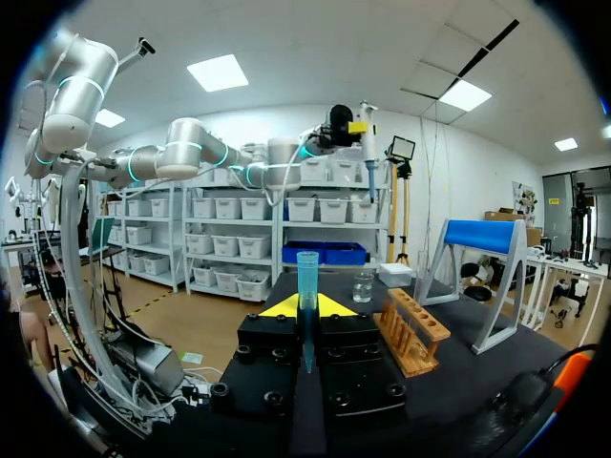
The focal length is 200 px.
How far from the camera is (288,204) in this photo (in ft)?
6.566

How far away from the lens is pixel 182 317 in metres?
1.545

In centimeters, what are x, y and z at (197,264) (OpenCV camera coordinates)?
(-154.2, 57.8, 241.7)

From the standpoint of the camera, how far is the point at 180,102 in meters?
2.159

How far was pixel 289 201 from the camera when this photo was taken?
1.985 metres

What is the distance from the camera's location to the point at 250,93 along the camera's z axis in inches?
87.64

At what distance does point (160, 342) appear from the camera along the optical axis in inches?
42.01

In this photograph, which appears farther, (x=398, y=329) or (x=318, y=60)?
(x=318, y=60)

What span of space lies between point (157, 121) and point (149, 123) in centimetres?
20.7

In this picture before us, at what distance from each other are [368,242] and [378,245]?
0.160 meters

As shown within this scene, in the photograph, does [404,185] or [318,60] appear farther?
[404,185]

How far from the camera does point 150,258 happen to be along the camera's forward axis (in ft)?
7.384

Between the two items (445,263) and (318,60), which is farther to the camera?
(445,263)

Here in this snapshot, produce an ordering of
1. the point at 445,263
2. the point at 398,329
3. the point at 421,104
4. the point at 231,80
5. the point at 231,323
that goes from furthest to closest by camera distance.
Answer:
the point at 445,263, the point at 421,104, the point at 231,80, the point at 231,323, the point at 398,329

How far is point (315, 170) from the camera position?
2024 millimetres

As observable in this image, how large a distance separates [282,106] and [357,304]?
2840 millimetres

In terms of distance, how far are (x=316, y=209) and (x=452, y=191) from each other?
220.1cm

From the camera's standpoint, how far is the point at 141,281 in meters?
2.151

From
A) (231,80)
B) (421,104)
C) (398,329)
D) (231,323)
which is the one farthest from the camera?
(421,104)

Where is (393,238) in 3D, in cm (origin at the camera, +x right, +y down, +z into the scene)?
(84.5, 15.5, 189.8)

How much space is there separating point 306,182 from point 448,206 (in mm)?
2167

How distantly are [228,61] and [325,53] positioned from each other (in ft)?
3.294

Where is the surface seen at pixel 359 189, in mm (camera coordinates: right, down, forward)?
(574, -384, 2257)
